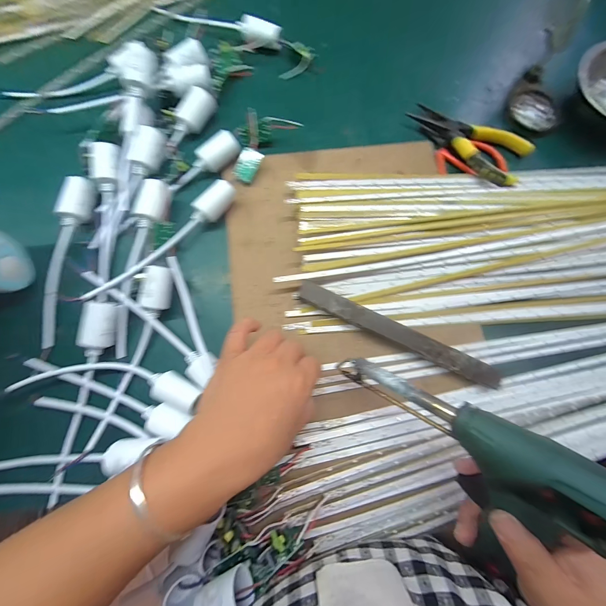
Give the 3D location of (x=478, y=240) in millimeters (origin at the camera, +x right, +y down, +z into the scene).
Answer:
(192, -68, 296)

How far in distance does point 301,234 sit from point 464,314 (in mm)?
200

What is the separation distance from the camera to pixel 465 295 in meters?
0.300

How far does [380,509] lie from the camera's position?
0.809 feet

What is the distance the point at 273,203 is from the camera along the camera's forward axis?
323 millimetres

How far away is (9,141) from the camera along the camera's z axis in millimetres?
346

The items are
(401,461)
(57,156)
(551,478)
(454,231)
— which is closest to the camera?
(551,478)

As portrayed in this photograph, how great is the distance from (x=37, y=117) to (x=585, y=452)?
2.409 ft

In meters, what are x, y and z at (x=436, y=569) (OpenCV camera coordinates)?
(0.092, 0.183, 0.186)

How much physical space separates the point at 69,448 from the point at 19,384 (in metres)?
0.077

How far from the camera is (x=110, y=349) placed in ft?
0.909

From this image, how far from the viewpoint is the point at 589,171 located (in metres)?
0.331

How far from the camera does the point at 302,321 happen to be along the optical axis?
29.1cm

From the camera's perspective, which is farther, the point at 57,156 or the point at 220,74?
the point at 57,156

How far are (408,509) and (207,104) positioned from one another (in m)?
0.482

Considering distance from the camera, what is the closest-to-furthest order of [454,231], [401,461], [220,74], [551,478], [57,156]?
1. [551,478]
2. [401,461]
3. [454,231]
4. [220,74]
5. [57,156]

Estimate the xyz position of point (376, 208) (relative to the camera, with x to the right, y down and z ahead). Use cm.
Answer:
(8.2, -10.4, 30.0)

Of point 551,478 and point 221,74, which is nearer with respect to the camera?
point 551,478

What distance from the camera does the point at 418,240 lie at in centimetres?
29.4

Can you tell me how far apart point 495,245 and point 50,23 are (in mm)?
640

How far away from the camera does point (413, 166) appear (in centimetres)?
33.4

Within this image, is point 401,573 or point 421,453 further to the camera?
point 421,453

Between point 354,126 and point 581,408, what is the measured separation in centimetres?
40.6
